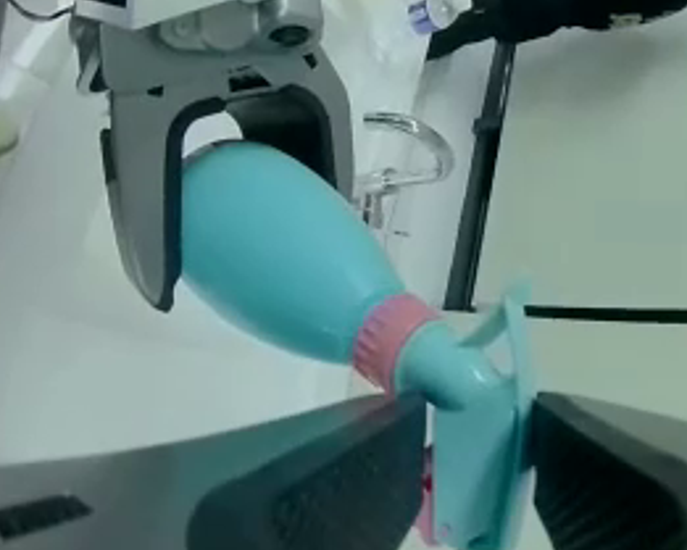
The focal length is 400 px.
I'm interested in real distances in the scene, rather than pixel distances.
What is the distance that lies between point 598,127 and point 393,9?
3.131 ft

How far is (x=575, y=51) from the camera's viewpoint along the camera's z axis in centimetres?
131.7

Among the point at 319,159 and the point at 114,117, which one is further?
the point at 319,159

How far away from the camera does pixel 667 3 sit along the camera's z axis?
705 millimetres

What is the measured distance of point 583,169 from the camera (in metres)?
1.175

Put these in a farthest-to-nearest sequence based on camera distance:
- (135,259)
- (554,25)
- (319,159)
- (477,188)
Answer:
1. (477,188)
2. (554,25)
3. (319,159)
4. (135,259)

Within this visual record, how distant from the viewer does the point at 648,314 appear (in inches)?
35.85

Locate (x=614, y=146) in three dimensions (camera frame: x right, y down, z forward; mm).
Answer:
(917, -432, 1096)

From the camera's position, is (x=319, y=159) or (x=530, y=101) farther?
(x=530, y=101)

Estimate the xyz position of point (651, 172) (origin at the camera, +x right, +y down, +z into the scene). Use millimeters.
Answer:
(964, -306, 974)

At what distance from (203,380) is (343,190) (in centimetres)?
47.1

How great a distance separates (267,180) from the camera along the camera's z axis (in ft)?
0.548

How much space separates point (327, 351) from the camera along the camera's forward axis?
0.149 metres

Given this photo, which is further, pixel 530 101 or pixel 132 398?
pixel 530 101

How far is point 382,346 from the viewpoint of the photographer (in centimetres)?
12.9

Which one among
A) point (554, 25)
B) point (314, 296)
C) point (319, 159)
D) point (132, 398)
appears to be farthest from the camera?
point (554, 25)

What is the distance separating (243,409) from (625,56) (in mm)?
1689

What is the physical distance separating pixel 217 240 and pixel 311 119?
93 mm

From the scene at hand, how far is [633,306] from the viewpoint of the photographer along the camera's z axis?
0.951 meters

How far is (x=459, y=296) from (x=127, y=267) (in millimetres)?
1417

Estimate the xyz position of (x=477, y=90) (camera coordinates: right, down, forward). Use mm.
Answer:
(623, -905, 1730)

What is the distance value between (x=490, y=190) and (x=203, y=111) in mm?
1515

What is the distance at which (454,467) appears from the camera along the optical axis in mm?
115
